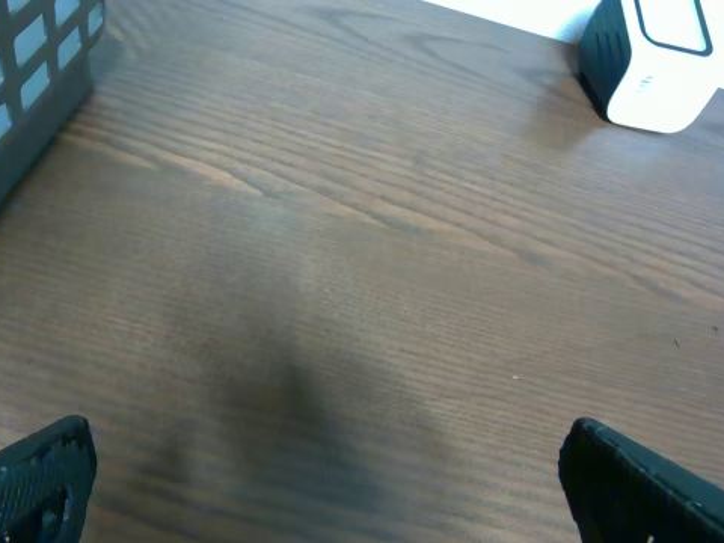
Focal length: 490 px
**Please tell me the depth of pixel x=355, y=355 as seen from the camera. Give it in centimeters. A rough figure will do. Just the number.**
23

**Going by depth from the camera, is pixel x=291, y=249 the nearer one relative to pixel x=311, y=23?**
Yes.

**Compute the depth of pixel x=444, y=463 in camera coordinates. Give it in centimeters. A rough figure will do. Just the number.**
21

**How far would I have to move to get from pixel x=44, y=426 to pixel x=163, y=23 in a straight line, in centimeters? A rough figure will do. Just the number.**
31

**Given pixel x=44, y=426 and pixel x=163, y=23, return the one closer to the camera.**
pixel x=44, y=426

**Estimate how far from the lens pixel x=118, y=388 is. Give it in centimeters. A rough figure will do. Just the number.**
19

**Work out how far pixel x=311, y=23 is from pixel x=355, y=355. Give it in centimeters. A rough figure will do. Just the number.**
32

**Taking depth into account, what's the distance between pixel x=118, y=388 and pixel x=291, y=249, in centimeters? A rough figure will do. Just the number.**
11

